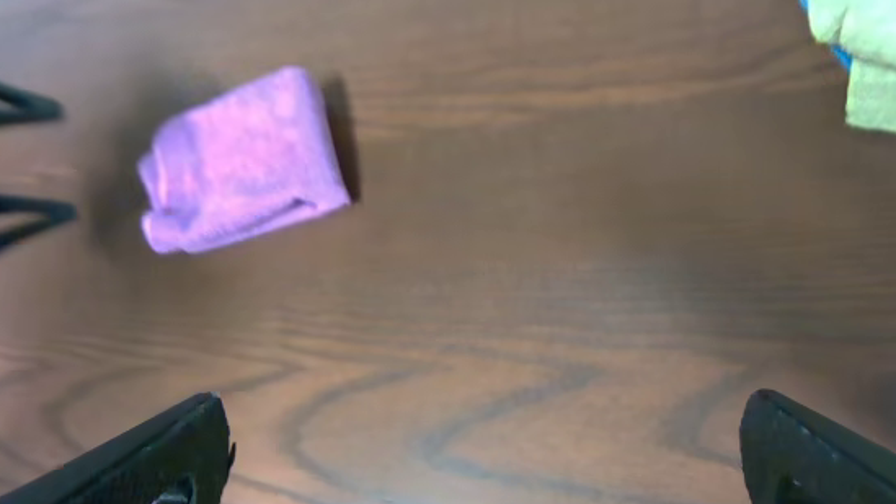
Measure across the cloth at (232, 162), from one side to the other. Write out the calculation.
Actual size ≈ 11.5 cm
Opposite edges: (212, 99), (255, 235)
Size in the image = √((255 − 212)² + (235 − 99)²) = 143 px
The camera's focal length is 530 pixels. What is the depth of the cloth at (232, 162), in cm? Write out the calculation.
Distance = focal length × actual size / size in the image = 530 × 11.5 / 143 = 42.6 cm
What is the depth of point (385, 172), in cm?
40.0
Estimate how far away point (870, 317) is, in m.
0.269
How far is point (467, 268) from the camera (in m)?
0.347
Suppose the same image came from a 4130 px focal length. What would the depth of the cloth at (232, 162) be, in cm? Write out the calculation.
Distance = focal length × actual size / size in the image = 4130 × 11.5 / 143 = 332.1 cm
